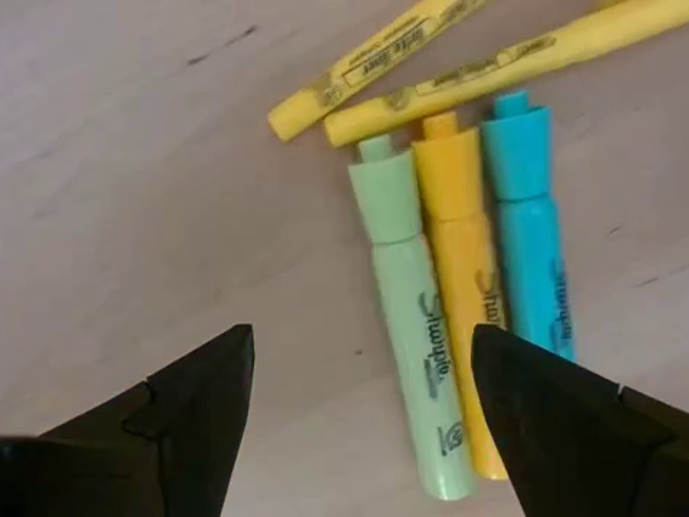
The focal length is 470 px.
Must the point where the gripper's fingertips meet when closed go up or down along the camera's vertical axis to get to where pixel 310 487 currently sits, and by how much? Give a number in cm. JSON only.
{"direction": "down", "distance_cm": 6.3}

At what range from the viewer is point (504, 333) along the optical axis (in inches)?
3.78

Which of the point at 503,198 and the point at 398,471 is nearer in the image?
the point at 503,198

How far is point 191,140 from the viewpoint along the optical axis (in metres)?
0.128

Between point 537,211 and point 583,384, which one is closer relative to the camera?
point 583,384

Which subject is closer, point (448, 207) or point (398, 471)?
point (448, 207)

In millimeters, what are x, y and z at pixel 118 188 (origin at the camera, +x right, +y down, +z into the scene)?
(-64, -20, 127)

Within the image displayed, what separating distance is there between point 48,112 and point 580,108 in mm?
155

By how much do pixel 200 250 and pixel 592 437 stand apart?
0.355 feet

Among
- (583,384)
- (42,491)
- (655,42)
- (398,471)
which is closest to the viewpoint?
(42,491)

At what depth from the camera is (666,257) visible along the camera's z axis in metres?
0.170

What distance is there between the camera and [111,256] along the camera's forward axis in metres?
0.131

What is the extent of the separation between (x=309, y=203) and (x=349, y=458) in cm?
9.3

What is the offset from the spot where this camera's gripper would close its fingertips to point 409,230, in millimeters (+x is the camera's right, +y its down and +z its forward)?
(17, -28, 24)

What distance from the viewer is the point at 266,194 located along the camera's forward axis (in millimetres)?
136

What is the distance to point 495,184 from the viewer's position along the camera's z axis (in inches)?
5.61

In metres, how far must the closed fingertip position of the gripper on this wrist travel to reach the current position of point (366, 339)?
0.046

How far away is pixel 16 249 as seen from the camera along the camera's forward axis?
125 mm

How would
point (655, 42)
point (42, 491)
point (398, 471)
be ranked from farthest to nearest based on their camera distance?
point (398, 471) > point (655, 42) > point (42, 491)

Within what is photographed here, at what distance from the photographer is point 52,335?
0.133m

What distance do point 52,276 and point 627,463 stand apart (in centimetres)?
14.1

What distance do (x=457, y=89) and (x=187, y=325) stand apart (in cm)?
10.5

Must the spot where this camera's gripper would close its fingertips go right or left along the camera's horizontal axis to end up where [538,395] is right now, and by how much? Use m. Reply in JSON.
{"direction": "right", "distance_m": 0.030}

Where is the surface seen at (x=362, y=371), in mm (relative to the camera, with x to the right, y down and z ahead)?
(6, 38, 158)

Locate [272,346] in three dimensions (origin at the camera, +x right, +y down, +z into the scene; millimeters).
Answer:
(-24, 29, 149)

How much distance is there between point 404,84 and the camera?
0.135 metres
